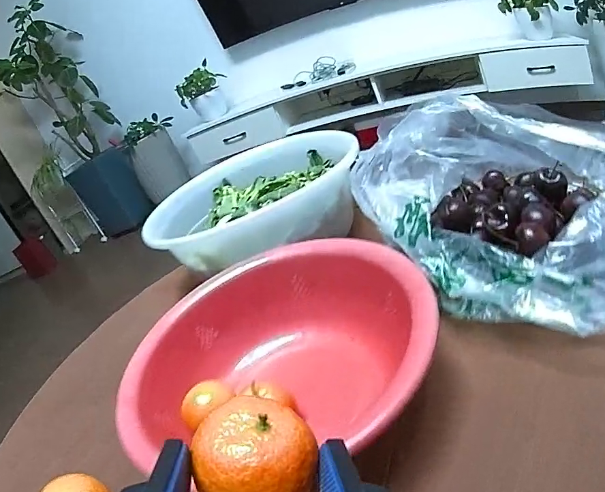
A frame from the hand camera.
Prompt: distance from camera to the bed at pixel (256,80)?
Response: no bed in view

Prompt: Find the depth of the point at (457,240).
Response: 24.7 centimetres

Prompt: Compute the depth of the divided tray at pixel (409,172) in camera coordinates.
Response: can't see any divided tray

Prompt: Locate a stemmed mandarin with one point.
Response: (255,465)

